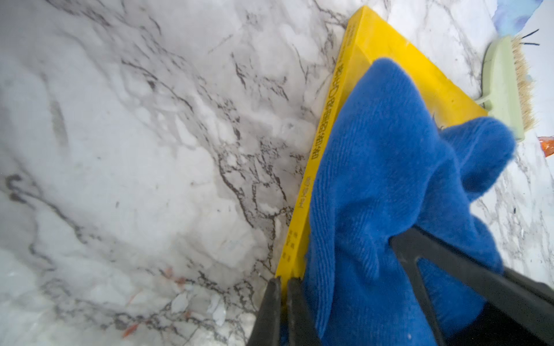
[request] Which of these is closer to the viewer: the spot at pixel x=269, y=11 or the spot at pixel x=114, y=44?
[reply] The spot at pixel x=114, y=44
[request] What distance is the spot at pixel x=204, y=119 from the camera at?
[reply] 4 in
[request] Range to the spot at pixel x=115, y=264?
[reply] 3 in
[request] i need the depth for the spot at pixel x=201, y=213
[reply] 4 in
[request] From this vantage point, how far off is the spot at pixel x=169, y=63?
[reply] 3 in
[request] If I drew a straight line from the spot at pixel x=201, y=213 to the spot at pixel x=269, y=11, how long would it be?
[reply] 4 in
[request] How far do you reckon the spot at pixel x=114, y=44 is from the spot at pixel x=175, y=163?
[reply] 2 in
